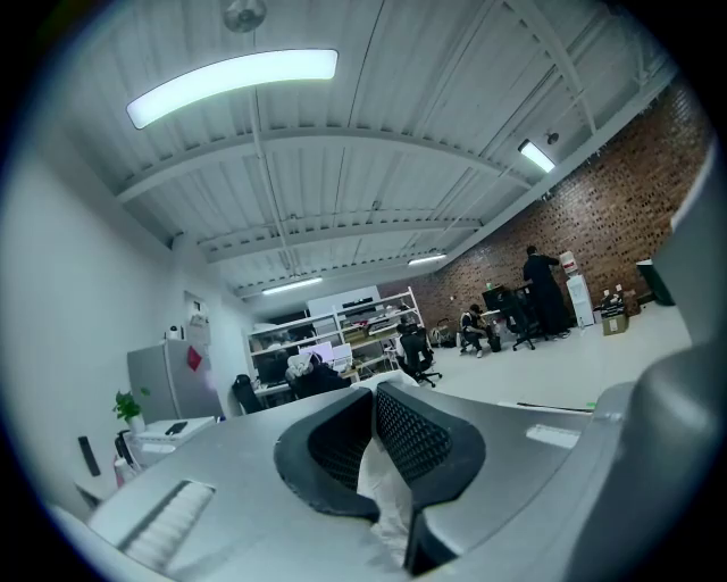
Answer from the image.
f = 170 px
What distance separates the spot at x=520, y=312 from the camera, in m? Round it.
2.30 m
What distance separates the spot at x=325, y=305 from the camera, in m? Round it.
4.77 m
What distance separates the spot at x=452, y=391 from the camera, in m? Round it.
2.18 m
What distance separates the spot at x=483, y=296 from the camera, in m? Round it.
3.56 m
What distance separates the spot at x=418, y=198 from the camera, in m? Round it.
2.36 m
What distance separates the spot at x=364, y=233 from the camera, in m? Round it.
2.64 m
